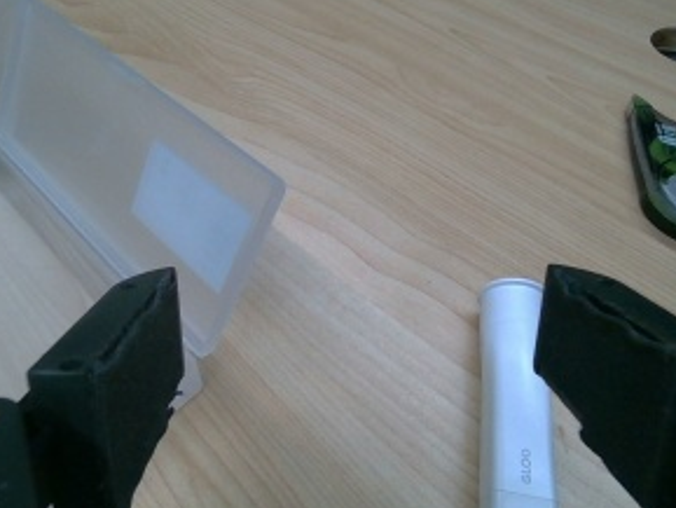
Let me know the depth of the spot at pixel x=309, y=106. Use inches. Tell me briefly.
Around 11.6 inches.
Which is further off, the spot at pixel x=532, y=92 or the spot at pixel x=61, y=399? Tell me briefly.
The more distant is the spot at pixel x=532, y=92.
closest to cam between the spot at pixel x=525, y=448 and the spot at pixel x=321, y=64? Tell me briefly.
That would be the spot at pixel x=525, y=448.
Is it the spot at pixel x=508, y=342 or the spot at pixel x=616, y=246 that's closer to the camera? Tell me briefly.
The spot at pixel x=508, y=342 is nearer the lens.
